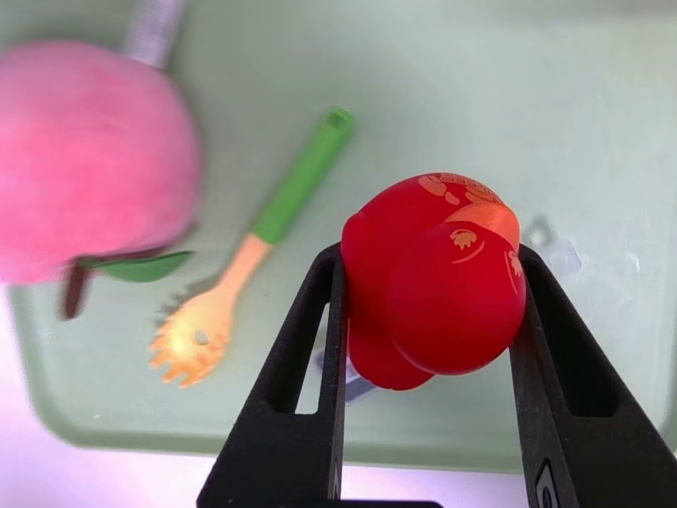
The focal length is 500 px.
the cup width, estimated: not found
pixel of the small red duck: (434,280)
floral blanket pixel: not in the image
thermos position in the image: not in frame
